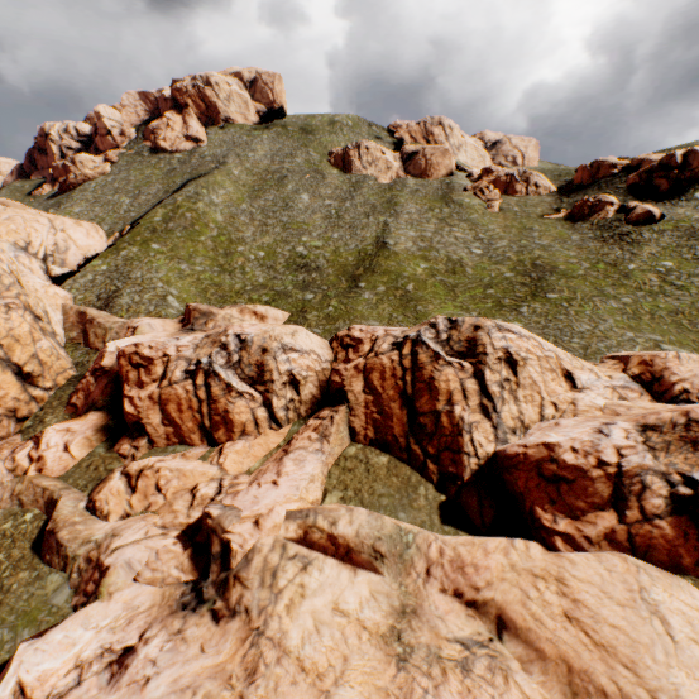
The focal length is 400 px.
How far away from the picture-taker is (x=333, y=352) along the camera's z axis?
35221mm

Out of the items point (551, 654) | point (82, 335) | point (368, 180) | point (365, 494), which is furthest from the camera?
point (368, 180)

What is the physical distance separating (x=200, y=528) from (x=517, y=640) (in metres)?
16.8

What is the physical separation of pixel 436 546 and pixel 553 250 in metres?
45.3

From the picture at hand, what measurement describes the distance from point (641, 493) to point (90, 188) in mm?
95664

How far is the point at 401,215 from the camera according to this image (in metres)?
65.0

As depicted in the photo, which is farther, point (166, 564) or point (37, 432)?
point (37, 432)

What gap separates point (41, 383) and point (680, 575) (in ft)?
152

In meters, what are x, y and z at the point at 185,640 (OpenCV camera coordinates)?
(-7.08, 12.49, 16.85)

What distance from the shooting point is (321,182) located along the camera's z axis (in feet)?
252

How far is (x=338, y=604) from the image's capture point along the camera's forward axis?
17923 mm

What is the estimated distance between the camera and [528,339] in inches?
1178

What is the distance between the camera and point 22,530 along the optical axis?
24782 mm

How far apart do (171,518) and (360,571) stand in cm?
1236

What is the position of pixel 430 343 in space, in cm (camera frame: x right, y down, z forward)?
(583, -46, 2974)

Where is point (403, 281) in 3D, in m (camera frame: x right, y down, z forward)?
(6.48, -8.26, 49.41)

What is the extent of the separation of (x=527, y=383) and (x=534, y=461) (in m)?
7.53

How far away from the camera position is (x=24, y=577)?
21940mm

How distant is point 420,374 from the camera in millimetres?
28604

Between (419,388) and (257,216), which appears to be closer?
(419,388)

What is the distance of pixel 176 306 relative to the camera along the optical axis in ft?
154

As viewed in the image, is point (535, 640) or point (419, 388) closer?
point (535, 640)

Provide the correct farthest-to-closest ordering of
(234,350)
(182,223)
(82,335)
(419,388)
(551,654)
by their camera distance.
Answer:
(182,223) > (82,335) > (234,350) > (419,388) > (551,654)
